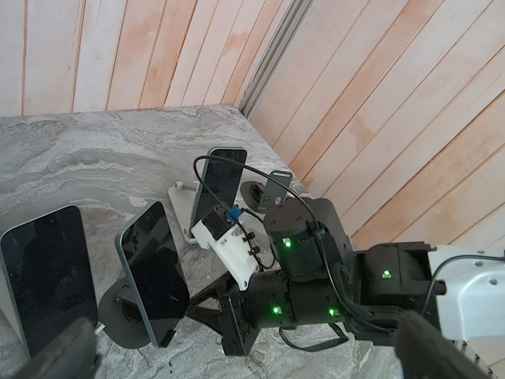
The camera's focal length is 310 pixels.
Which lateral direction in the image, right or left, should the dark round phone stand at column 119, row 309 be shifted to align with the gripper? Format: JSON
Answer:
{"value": "right"}
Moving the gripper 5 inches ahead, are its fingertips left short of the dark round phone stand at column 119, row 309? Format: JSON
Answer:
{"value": true}
